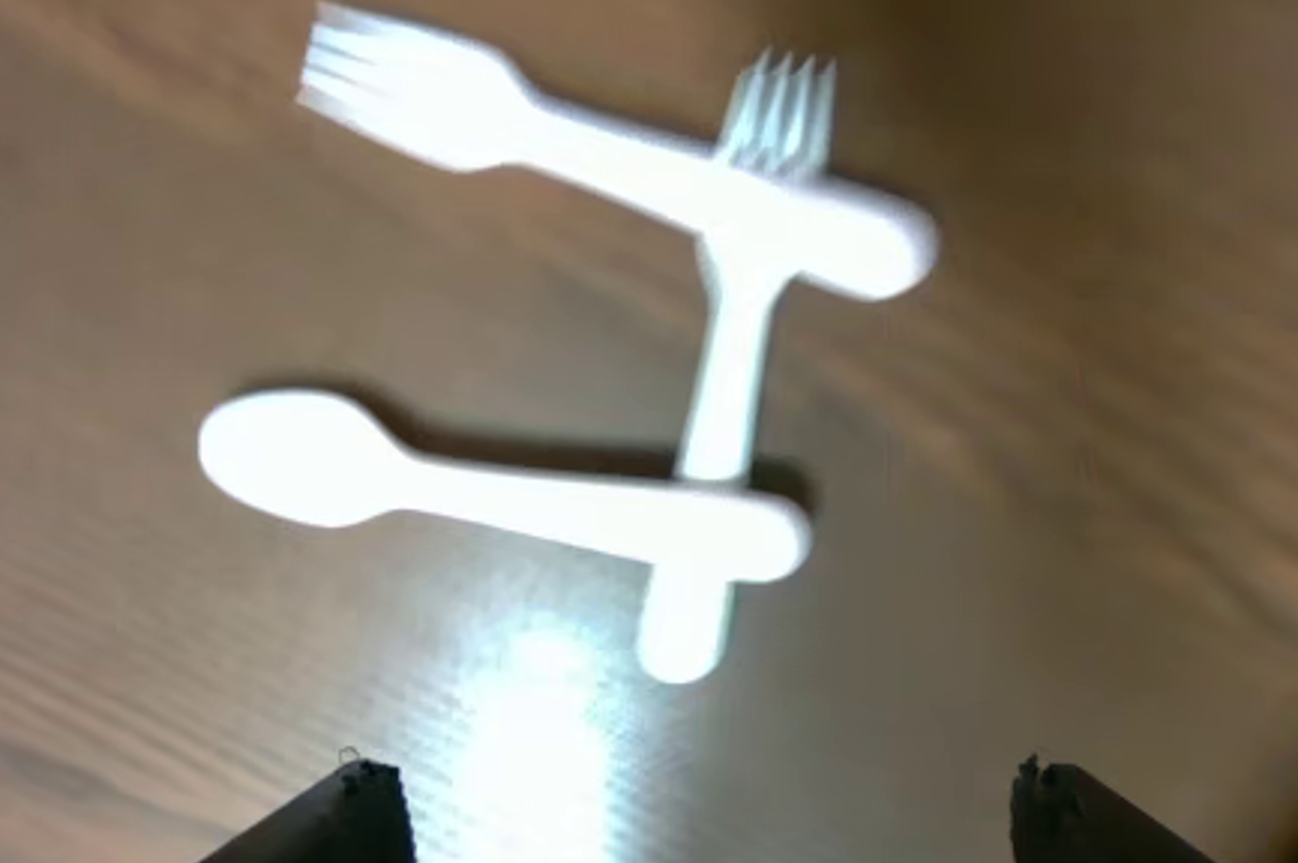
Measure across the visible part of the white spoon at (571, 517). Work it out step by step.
Real span ≈ 16.0 cm
Endpoints: (201, 431), (793, 569)
Span in the image = √((793 − 201)² + (569 − 431)²) = 608 px
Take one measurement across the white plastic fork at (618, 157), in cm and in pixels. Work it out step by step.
Real span ≈ 16.5 cm
Endpoints: (309, 54), (929, 261)
Span in the image = √((929 − 309)² + (261 − 54)²) = 654 px
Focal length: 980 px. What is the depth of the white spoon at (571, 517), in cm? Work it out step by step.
Depth = focal length × real span ÷ span in the image = 980 × 16.0 ÷ 608 = 25.8 cm
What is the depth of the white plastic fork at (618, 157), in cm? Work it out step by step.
Depth = focal length × real span ÷ span in the image = 980 × 16.5 ÷ 654 = 24.7 cm
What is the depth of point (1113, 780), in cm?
27.4
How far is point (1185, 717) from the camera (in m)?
0.270
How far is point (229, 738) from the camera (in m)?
0.280
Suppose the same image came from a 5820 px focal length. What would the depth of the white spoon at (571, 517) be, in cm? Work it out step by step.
Depth = focal length × real span ÷ span in the image = 5820 × 16.0 ÷ 608 = 153.2 cm
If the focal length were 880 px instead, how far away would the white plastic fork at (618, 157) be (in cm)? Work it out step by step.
Depth = focal length × real span ÷ span in the image = 880 × 16.5 ÷ 654 = 22.2 cm
